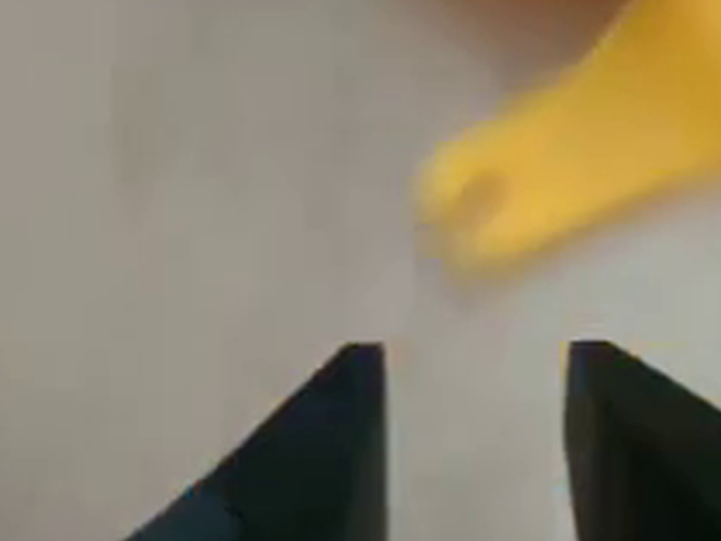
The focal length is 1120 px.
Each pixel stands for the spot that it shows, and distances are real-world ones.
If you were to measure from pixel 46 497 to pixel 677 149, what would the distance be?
0.159 m

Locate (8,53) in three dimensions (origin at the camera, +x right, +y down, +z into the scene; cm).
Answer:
(-8.7, -5.4, 27.2)

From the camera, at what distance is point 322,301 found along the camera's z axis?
0.823 ft

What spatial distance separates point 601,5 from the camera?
0.861 feet

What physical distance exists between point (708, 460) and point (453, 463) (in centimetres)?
16.4

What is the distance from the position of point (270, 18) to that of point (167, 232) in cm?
5.8

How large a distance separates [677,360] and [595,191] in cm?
4.1

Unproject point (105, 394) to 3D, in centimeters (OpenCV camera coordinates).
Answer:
(-5.7, 2.7, 25.0)

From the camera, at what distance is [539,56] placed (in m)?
0.261

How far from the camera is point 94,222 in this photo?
26.0 centimetres

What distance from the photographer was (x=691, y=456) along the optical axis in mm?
79

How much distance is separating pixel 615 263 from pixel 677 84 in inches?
1.68

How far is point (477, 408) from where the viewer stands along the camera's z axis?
0.242m

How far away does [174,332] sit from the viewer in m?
0.252

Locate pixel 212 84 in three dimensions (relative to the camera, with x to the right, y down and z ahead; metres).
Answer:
(-0.036, -0.045, 0.265)

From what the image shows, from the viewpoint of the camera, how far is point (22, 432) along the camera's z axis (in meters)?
0.249

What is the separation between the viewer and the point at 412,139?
0.847ft
